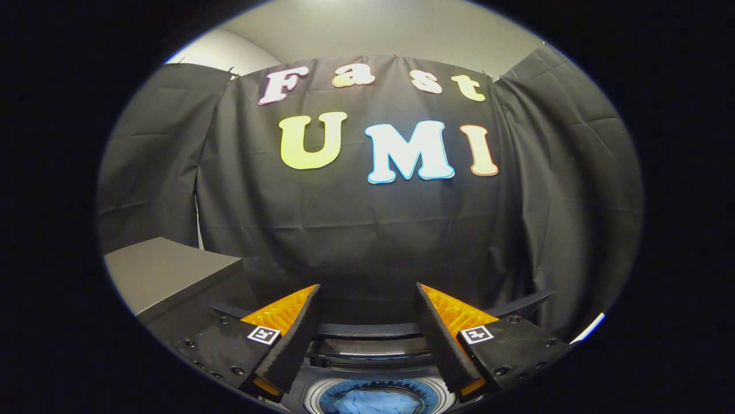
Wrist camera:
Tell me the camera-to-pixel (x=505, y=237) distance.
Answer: roughly 73.2 centimeters
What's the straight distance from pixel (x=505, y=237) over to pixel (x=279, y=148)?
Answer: roughly 116.7 centimeters
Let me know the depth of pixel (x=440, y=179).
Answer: roughly 71.3 centimeters
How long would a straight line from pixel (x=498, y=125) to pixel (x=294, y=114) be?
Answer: roughly 106.4 centimeters
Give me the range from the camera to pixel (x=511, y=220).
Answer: roughly 70.1 centimeters
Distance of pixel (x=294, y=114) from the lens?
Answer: roughly 74.7 centimeters
